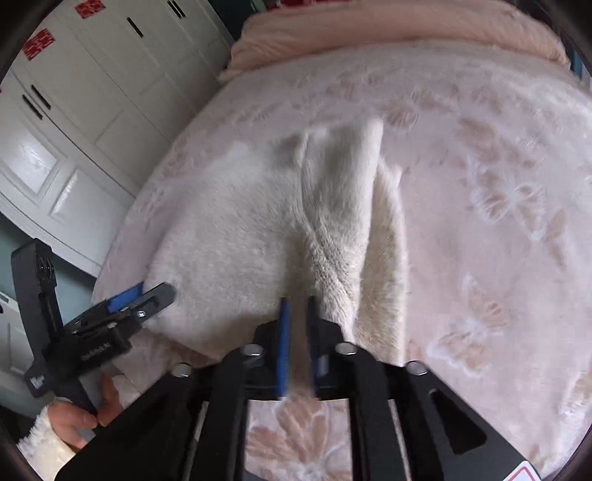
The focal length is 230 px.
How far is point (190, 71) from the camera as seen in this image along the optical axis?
110.8 cm

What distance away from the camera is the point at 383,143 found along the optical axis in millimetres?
268

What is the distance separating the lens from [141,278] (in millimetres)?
324

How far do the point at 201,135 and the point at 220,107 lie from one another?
16.6cm

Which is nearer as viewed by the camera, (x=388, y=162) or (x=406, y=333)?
(x=406, y=333)

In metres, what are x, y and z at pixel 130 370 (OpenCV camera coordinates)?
(-0.248, 0.181, 0.239)

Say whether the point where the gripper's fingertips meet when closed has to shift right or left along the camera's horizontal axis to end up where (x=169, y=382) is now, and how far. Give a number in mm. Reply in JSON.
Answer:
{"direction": "left", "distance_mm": 46}

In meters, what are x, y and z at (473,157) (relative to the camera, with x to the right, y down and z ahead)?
(0.218, -0.115, 0.206)

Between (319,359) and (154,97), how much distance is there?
1561mm

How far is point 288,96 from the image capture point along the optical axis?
1.499ft

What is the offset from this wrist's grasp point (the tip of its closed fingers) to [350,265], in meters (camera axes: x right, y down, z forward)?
(0.031, -0.027, 0.006)

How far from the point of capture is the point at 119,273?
366 millimetres

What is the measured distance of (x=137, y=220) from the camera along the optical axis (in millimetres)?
432

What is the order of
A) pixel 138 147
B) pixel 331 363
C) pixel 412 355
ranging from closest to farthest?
pixel 331 363, pixel 412 355, pixel 138 147

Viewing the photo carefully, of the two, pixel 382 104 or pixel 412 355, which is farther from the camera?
pixel 382 104

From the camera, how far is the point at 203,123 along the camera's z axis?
0.576 meters

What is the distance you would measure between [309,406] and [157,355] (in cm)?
21.0

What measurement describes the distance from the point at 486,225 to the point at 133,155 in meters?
1.433

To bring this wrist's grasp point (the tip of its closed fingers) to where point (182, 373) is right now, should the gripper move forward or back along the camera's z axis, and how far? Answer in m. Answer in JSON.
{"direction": "back", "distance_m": 0.063}

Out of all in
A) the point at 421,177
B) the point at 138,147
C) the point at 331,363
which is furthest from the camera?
the point at 138,147

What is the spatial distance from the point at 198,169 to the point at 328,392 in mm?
460

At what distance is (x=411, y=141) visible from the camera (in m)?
0.253

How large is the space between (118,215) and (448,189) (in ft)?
4.397

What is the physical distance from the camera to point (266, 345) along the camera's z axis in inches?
3.55

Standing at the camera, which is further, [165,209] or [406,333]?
[165,209]

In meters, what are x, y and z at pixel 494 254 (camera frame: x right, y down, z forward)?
(0.181, 0.004, 0.152)

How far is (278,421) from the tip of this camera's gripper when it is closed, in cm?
12.3
